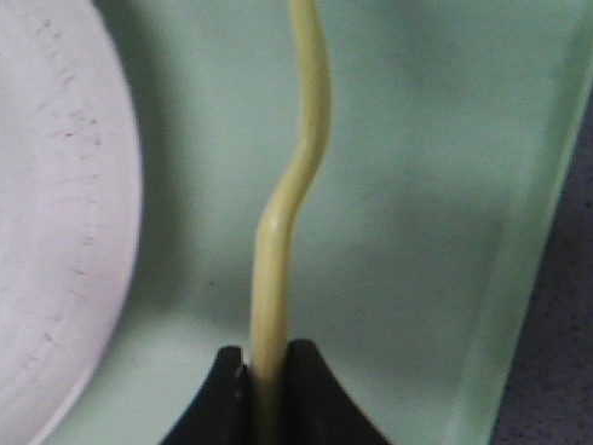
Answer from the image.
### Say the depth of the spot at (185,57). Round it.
Approximately 19 centimeters

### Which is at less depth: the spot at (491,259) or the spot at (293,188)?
The spot at (293,188)

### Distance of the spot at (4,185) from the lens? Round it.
Approximately 18 centimeters

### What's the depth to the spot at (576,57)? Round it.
Approximately 20 centimeters

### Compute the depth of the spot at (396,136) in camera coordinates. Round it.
Approximately 20 centimeters

